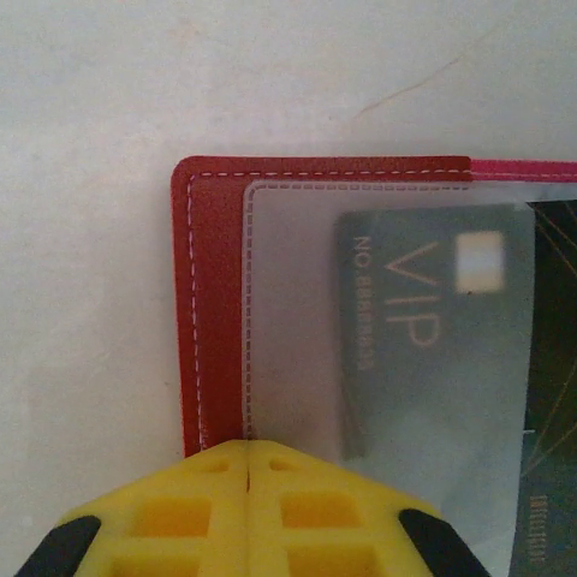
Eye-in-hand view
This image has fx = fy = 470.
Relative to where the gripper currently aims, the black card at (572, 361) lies 6.6 cm to the right and 1.7 cm up.
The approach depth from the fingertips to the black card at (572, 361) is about 1.2 cm.
